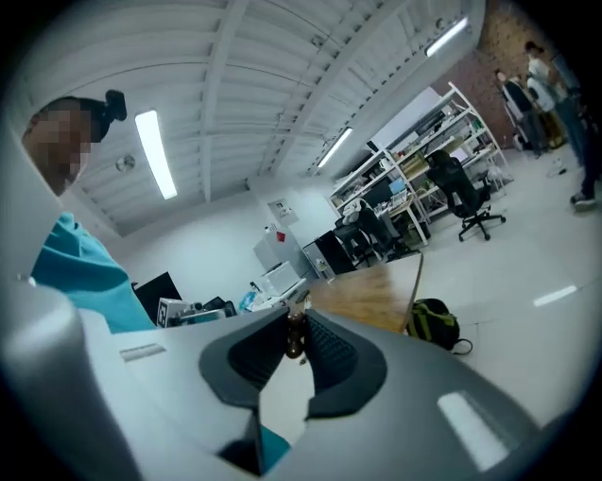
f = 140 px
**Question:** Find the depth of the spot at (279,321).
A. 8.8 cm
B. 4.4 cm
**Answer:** A.

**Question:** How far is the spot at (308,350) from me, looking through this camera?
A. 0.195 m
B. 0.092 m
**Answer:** B.

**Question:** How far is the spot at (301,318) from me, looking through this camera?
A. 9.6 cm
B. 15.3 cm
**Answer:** A.

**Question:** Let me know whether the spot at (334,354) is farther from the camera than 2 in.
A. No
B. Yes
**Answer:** B.

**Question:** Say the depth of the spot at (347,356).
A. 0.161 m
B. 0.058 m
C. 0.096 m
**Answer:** B.

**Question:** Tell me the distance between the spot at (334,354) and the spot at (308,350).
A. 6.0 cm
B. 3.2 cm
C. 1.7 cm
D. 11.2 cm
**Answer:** B.

